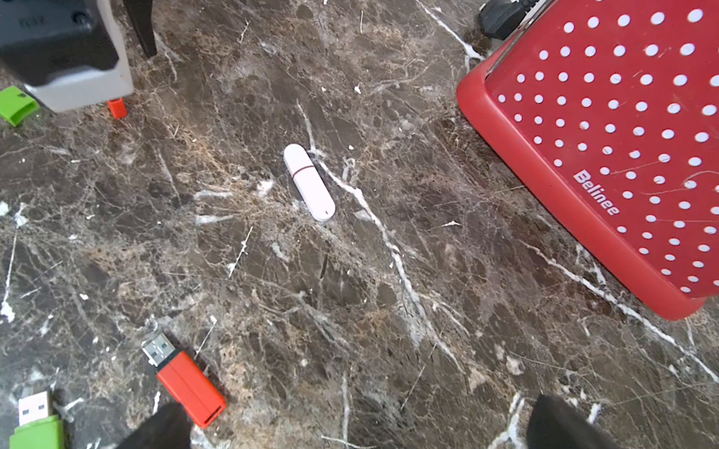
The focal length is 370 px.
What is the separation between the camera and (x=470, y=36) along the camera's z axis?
39.4 centimetres

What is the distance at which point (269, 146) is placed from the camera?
277 mm

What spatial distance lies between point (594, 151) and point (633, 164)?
2.6 centimetres

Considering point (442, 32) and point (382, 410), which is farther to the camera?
point (442, 32)

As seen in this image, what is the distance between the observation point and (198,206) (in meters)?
0.247

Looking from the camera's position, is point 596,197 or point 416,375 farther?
point 596,197

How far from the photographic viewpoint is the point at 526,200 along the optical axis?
341mm

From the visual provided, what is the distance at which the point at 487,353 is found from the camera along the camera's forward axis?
277mm

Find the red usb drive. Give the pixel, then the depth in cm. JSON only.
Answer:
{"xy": [189, 390], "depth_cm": 20.6}

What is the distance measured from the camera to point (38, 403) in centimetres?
18.7

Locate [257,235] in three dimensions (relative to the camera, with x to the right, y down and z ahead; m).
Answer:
(-0.069, 0.007, 0.253)

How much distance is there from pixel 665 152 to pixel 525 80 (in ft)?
0.343

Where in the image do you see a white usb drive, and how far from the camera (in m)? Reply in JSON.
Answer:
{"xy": [310, 189], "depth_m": 0.267}

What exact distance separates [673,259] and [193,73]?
0.395 meters

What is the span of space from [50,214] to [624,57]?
1.198ft

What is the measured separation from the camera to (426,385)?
256 millimetres

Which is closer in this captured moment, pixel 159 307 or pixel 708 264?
pixel 159 307

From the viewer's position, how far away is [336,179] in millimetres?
286

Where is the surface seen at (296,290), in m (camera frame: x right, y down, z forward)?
(-0.042, 0.041, 0.249)
